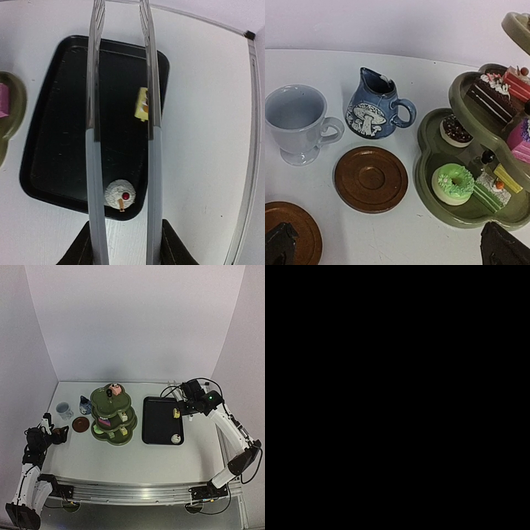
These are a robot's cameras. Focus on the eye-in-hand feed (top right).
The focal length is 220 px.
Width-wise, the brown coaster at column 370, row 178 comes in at 10.9 centimeters.
